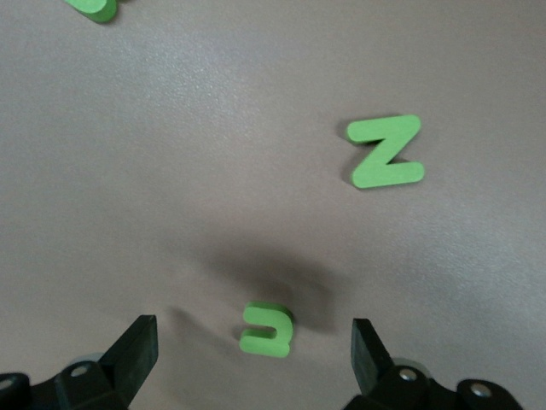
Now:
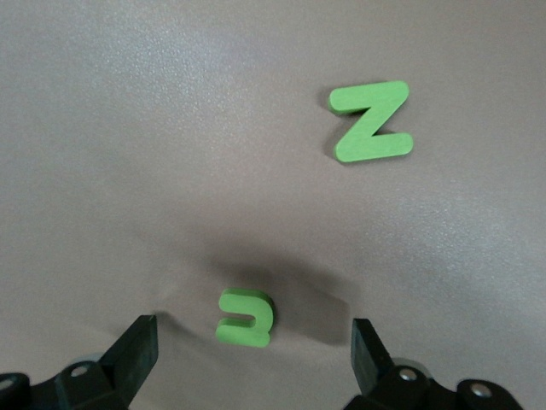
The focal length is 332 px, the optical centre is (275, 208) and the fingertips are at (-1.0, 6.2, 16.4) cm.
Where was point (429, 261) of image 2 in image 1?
[440, 280]
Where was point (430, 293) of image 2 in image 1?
[441, 310]
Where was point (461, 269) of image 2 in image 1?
[471, 288]
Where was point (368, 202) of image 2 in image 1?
[383, 224]
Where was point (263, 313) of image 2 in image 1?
[284, 326]
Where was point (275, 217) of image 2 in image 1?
[296, 237]
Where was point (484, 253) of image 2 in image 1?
[492, 273]
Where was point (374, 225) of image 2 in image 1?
[388, 246]
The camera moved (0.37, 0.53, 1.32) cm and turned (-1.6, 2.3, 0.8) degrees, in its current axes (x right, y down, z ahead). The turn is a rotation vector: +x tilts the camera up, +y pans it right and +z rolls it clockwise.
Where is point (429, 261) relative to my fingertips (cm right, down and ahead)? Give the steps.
Match in image 1: (440, 280)
Lens distortion: small
Corrected for the turn = (440, 280) rotated by (1.6, -2.3, -0.8) degrees = (424, 267)
Disparity in y = 267 - 261 = 6 px, too small to triangulate
Depth ≈ 14.8 cm
Right of the camera = (x - centre x) · depth / focal length = (429 - 275) · 14.8 / 332 = 6.9 cm
Down from the camera = (y - centre y) · depth / focal length = (261 - 208) · 14.8 / 332 = 2.4 cm
Offset = (right, down, depth) - fingertips = (6.9, 2.4, 14.8) - (-1.0, 6.2, 16.4) = (7.9, -3.8, -1.6) cm
Between the fingers? no
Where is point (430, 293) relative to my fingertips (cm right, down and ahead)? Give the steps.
Match in image 1: (441, 310)
Lens distortion: small
Corrected for the turn = (441, 310) rotated by (1.6, -2.3, -0.8) degrees = (425, 296)
Disparity in x = 425 - 430 = -5 px, too small to triangulate
Depth ≈ 15.0 cm
Right of the camera = (x - centre x) · depth / focal length = (430 - 275) · 15.0 / 332 = 7.0 cm
Down from the camera = (y - centre y) · depth / focal length = (293 - 208) · 15.0 / 332 = 3.8 cm
Offset = (right, down, depth) - fingertips = (7.0, 3.8, 15.0) - (-1.0, 6.2, 16.4) = (8.0, -2.4, -1.4) cm
Between the fingers? no
